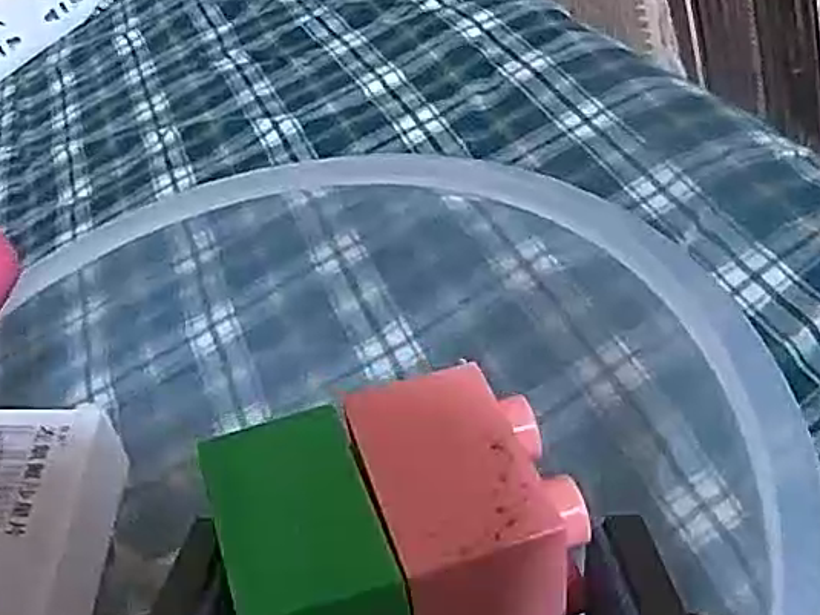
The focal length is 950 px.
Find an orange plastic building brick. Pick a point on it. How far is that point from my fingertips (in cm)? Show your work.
Where the fingertips would meet: pixel (435, 558), depth ≈ 12.9 cm
Orange plastic building brick: pixel (483, 534), depth ≈ 10.4 cm
Forward = object depth − fingertip depth = 10.4 − 12.9 = -2.5 cm
Right of the fingertips ≈ 0.5 cm
Down from the fingertips ≈ -1.0 cm
Distance = √(forward² + right² + down²) = √((-2.5)² + 0.5² + (-1.0)²) = 2.7 cm
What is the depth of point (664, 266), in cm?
16.2
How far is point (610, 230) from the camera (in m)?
0.173
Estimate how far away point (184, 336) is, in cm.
24.4
